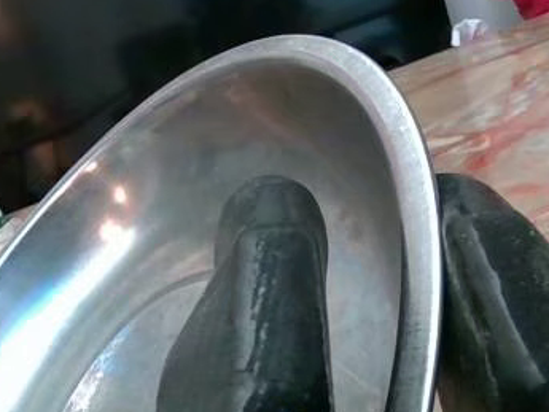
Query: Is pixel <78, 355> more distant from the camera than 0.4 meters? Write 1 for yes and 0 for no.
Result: 0
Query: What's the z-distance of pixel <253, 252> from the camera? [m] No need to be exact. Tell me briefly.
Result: About 0.07 meters from the camera.
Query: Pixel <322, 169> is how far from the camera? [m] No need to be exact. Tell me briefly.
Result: The depth is 0.15 meters.
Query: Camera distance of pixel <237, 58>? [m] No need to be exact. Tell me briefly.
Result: Somewhere near 0.17 meters.
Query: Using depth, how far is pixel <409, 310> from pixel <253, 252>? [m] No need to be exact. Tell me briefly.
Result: Estimated: 0.02 meters.
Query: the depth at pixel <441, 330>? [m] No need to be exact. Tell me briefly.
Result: The camera is 0.07 meters from pixel <441, 330>.
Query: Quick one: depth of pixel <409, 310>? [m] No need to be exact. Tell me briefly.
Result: Around 0.07 meters.
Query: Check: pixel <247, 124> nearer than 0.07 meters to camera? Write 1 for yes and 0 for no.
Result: 0
